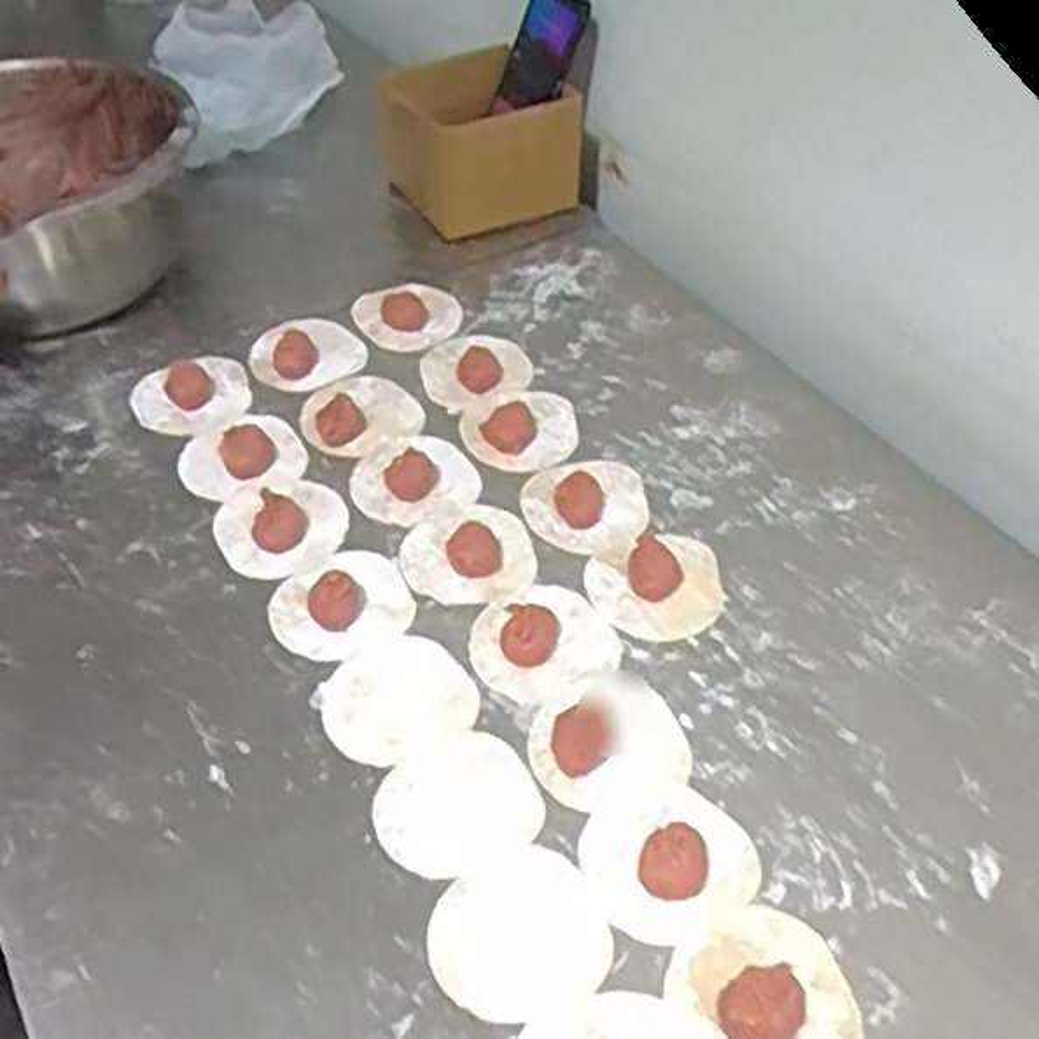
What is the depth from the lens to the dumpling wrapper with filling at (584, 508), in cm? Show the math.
Edges: (520, 508), (649, 508)
True size across the view ≈ 8.4 cm
Size in pixels = 649 − 520 = 129 px
Focal length ≈ 1110 px
Distance = focal length × true size ÷ size in pixels = 1110 × 8.4 ÷ 129 = 72.3 cm
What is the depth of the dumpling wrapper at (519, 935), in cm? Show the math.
Edges: (432, 974), (597, 902)
True size across the view ≈ 8.5 cm
Size in pixels = √((597 − 432)² + (974 − 902)²) = 180 px
Distance = focal length × true size ÷ size in pixels = 1110 × 8.5 ÷ 180 = 52.4 cm
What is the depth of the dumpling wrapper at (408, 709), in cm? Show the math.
Edges: (324, 733), (463, 668)
True size across the view ≈ 8.6 cm
Size in pixels = √((463 − 324)² + (733 − 668)²) = 153 px
Distance = focal length × true size ÷ size in pixels = 1110 × 8.6 ÷ 153 = 62.4 cm
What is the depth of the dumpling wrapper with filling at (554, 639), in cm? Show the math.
Edges: (475, 674), (599, 614)
True size across the view ≈ 7.9 cm
Size in pixels = √((599 − 475)² + (674 − 614)²) = 138 px
Distance = focal length × true size ÷ size in pixels = 1110 × 7.9 ÷ 138 = 63.5 cm
